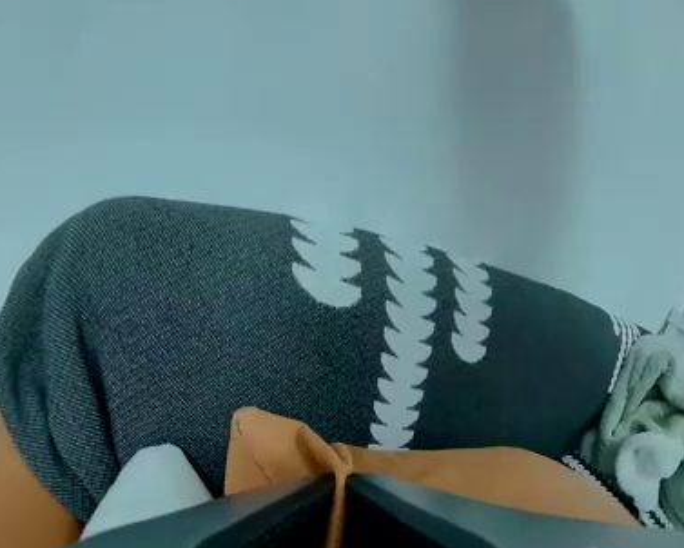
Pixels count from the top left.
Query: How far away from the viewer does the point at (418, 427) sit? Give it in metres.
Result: 0.179
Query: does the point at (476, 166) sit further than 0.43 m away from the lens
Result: No.
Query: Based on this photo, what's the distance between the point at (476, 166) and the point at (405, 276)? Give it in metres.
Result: 0.159
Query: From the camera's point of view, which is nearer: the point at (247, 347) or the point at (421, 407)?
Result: point at (247, 347)
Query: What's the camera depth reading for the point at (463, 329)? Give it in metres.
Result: 0.200
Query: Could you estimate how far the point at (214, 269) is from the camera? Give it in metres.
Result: 0.144
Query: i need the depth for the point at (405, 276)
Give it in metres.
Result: 0.189
